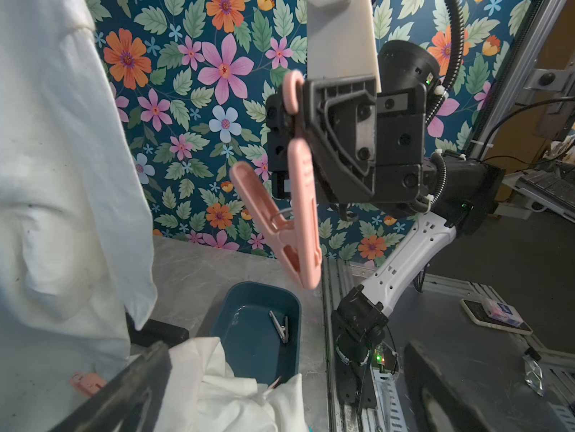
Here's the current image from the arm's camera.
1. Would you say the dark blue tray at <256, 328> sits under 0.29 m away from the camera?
No
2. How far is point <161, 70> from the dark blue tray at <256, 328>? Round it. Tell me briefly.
The estimated distance from the dark blue tray at <256, 328> to point <161, 70> is 0.62 m.
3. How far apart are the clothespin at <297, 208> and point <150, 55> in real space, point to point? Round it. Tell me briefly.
As the crow flies, the clothespin at <297, 208> to point <150, 55> is 0.70 m.
